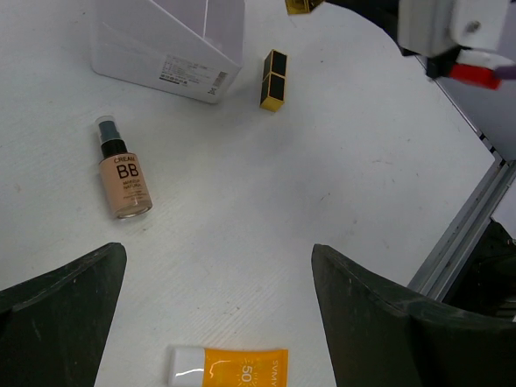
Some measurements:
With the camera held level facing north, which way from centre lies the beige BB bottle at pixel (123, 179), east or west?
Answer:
west
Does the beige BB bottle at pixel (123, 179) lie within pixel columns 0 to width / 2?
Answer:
yes
